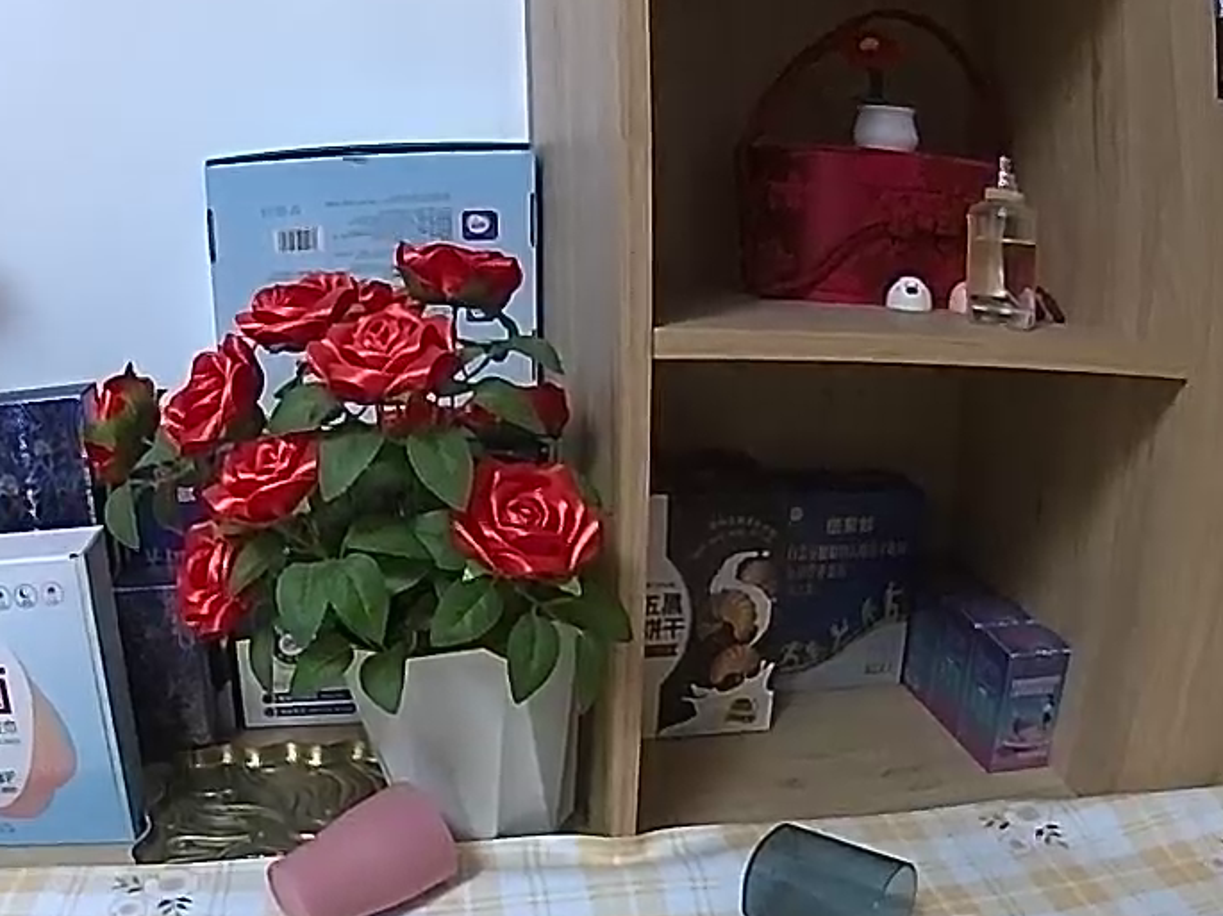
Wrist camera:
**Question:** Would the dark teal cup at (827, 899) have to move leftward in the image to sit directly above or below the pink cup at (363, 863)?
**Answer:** Yes

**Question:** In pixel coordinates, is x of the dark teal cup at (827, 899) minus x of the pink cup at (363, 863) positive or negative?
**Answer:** Positive

